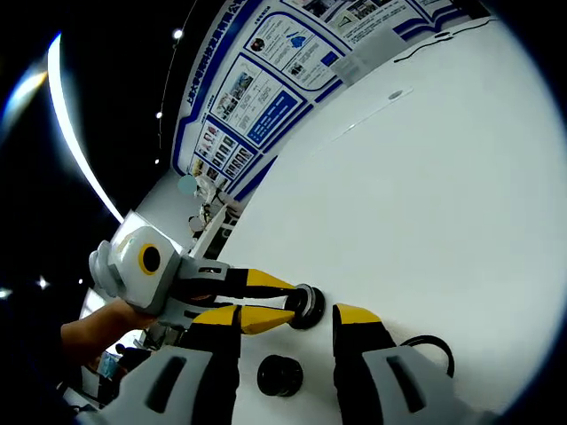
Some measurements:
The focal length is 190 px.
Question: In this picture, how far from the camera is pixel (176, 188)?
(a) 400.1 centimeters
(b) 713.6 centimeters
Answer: a

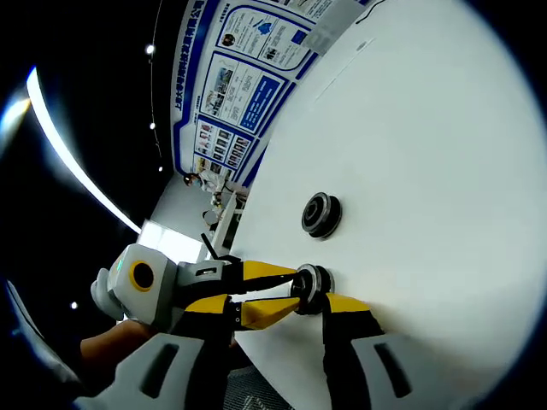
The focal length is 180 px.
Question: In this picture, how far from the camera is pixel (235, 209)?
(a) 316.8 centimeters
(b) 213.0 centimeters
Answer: b

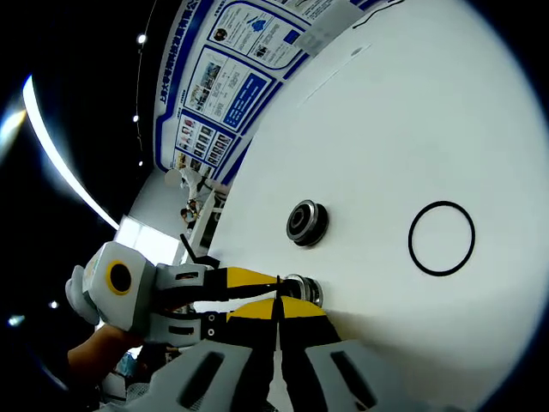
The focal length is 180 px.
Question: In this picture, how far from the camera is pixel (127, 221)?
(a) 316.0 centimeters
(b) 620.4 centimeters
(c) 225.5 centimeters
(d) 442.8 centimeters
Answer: a

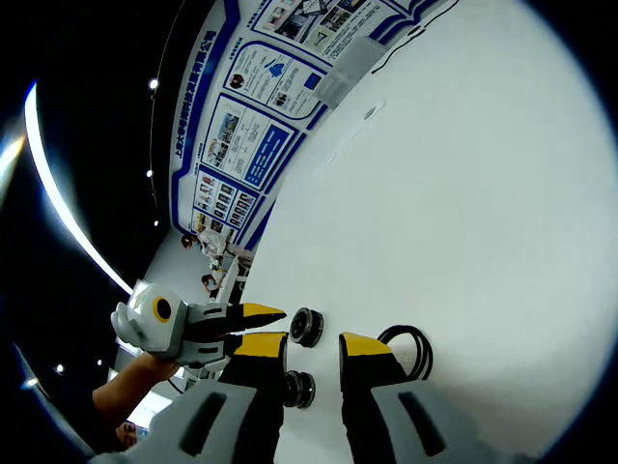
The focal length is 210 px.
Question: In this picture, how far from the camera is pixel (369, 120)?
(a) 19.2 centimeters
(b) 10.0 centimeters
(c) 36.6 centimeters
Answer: c

